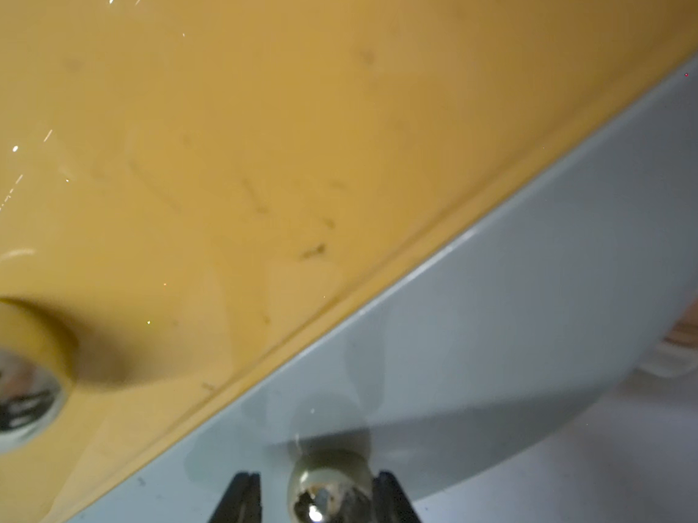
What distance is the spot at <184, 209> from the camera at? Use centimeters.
4.9
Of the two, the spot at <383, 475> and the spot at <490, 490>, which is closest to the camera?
spot at <383, 475>
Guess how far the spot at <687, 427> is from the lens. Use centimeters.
11.5
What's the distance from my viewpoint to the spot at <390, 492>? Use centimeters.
8.5
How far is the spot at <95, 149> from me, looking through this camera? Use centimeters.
4.5
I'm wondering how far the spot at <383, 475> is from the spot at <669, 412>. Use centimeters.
8.2
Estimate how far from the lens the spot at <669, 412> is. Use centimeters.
11.9
